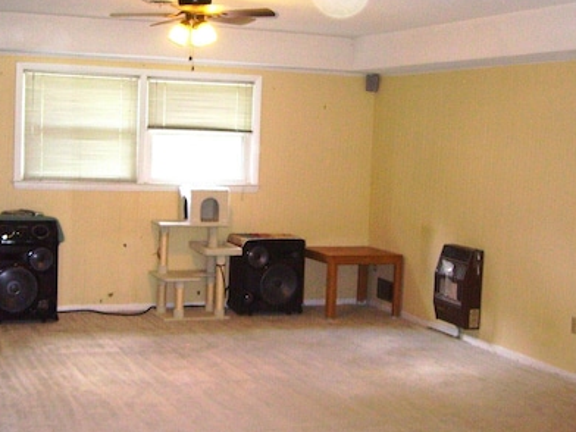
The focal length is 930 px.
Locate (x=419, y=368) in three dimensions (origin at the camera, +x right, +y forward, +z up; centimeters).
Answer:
(90, 637, -104)

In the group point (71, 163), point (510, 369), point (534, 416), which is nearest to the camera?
point (534, 416)

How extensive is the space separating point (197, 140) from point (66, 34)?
1.45 m

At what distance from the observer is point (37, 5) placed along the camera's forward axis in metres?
6.76

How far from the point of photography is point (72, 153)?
25.3ft

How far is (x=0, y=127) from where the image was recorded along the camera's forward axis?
7.46 m

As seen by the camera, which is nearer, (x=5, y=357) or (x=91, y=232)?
(x=5, y=357)

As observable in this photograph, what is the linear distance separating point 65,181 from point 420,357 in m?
3.25

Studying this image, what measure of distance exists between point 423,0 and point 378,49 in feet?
6.61

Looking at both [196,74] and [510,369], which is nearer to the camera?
[510,369]

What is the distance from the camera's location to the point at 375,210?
28.2 feet

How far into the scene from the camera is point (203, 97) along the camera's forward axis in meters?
8.09

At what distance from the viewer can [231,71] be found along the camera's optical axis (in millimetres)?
8125

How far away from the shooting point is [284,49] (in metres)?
8.01

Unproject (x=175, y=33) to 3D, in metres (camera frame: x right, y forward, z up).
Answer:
(-0.73, 6.04, 1.19)

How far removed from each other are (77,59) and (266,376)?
3287 mm

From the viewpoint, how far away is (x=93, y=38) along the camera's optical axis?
745 cm

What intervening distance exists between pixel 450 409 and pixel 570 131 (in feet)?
6.86

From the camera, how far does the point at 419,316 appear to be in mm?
7894

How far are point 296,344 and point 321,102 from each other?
2.53 m

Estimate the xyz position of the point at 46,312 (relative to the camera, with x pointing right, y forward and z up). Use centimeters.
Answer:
(-188, 724, -75)

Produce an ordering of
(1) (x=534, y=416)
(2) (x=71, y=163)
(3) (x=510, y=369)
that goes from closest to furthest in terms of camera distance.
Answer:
(1) (x=534, y=416)
(3) (x=510, y=369)
(2) (x=71, y=163)

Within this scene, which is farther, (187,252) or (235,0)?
(187,252)
